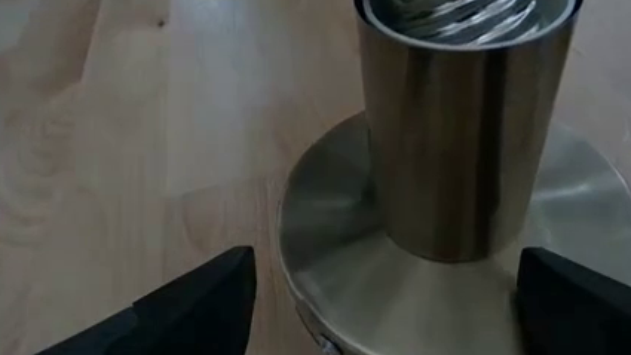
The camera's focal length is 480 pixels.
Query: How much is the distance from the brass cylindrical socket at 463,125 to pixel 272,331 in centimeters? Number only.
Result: 7.7
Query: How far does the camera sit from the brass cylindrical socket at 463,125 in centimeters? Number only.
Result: 9.7
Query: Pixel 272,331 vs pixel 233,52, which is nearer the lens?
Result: pixel 272,331
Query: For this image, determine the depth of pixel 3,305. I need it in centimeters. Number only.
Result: 15.6
